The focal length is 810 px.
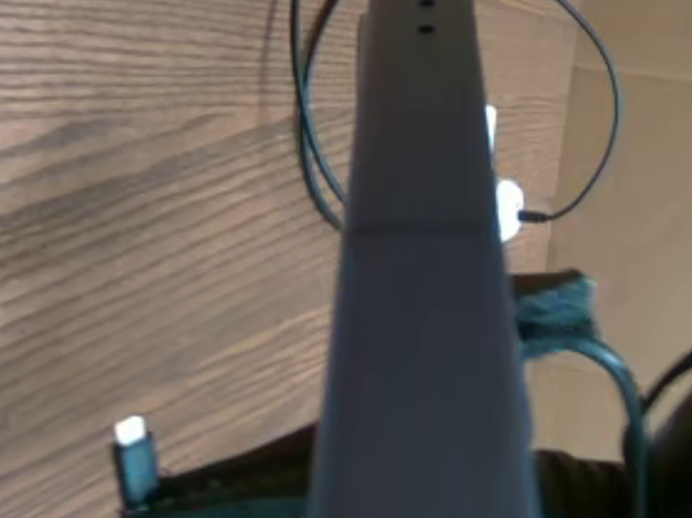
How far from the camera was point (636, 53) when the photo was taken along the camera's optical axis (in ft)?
3.002

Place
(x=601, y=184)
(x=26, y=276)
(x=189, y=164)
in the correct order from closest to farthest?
(x=26, y=276) < (x=189, y=164) < (x=601, y=184)

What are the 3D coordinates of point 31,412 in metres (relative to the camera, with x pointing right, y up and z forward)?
(-0.116, -0.057, 0.316)

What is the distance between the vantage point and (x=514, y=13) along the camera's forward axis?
0.718 meters

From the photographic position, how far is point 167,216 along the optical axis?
1.184 feet

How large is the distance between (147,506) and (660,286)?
0.832 m

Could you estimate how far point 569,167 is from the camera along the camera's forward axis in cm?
97.2

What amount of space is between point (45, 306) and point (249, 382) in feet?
0.502

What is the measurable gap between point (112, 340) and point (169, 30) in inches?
5.12

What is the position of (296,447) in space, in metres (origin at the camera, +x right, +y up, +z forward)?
(-0.015, -0.058, 0.254)

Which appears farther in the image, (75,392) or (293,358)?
(293,358)

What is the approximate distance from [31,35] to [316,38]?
7.13 inches

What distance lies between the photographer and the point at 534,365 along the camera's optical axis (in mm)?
1029

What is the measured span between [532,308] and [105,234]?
0.185 m

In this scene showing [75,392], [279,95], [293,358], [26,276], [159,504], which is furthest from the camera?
[293,358]

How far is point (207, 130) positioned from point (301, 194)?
9.3 cm

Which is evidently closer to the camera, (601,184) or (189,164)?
(189,164)

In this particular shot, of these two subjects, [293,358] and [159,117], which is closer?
[159,117]

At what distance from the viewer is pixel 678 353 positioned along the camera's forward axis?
3.122 ft

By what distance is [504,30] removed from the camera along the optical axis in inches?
27.80

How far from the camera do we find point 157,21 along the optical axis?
1.096ft

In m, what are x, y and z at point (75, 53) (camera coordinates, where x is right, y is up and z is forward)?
(-0.096, 0.074, 0.301)

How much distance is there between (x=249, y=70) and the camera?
392 mm
